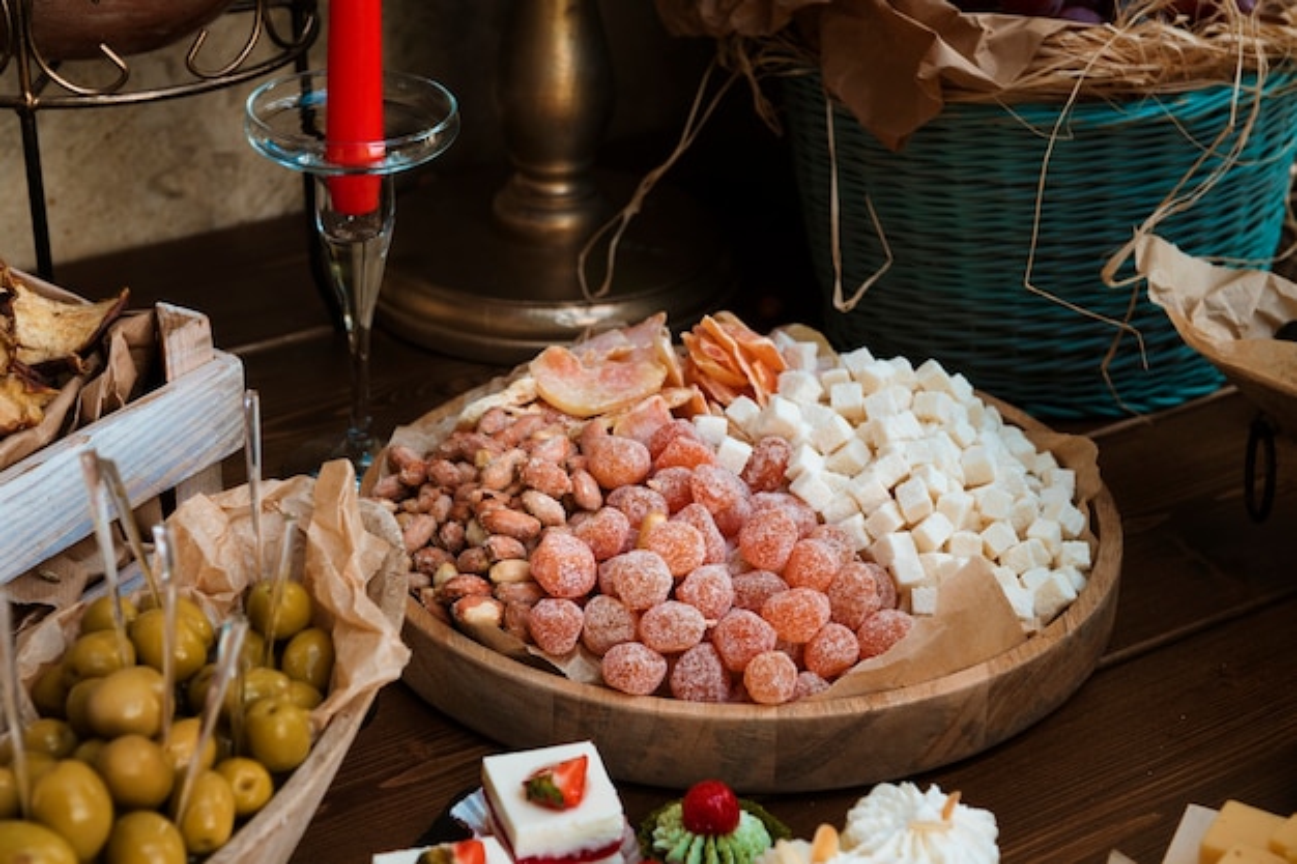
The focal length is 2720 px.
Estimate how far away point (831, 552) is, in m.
1.38
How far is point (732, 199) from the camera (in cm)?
202.2
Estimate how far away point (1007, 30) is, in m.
1.49
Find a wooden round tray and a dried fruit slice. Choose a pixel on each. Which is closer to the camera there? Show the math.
Wooden round tray: pixel (794, 724), depth ≈ 129.7 cm
Dried fruit slice: pixel (593, 382), depth ≈ 151.0 cm
Depths: 129.7 < 151.0
Closer: wooden round tray
